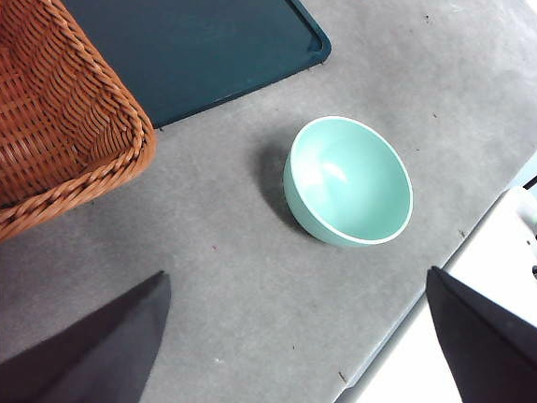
The forward offset of the bowl near (349, 181) from the gripper's fingertips along the tool axis is 0.284 metres.
To be in line with the bowl near (349, 181), the fingertips should slide 0.048 metres to the right.
The gripper's vertical error to the tray near (182, 33), expressed in its own frame, is 0.059 metres up.
The approach depth from the fingertips to the tray near (182, 33) is about 0.329 metres.
With respect to the fingers, the tray near (182, 33) is located on the left.
